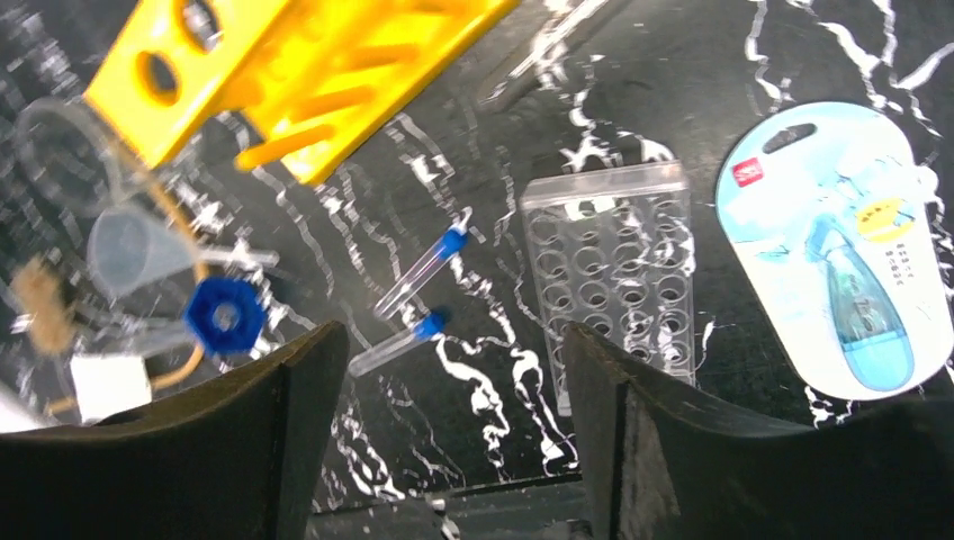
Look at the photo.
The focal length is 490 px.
**Quick one: the blue-capped tube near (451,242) relative to the gripper fingertips, in inches, axes x right, y down, z forward?**
-0.3, -1.4, 5.2

